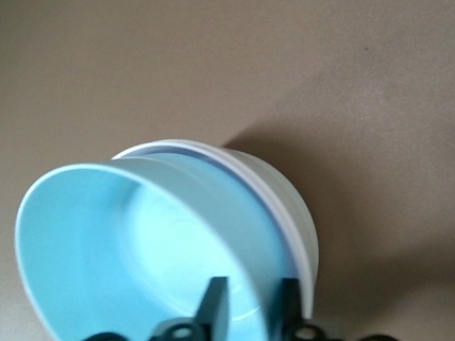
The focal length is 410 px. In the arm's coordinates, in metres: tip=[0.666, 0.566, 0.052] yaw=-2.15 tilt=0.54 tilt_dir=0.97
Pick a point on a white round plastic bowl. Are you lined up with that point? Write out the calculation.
White round plastic bowl: pixel (299, 215)
Spot straight below the gripper: (317, 260)
Error right in the image ≈ 0.001 m
Error up in the image ≈ 0.029 m
Image right, in the arm's axes = (cos(yaw), sin(yaw)) = (cos(-2.15), sin(-2.15)) = (-0.547, -0.837)
Image up, in the arm's axes = (-sin(yaw), cos(yaw)) = (0.837, -0.547)
Move = error right * image right + error up * image up = 0.001 * (-0.547, -0.837) + 0.029 * (0.837, -0.547) = (0.024, -0.017) m
Target = tip + move = (0.666, 0.566) + (0.024, -0.017) = (0.690, 0.549) m
Length of the move = sqrt(0.024^2 + (-0.017)^2) = 0.029 m
Lined up (within 0.02 m)? 0.029 >= 0.02, so no
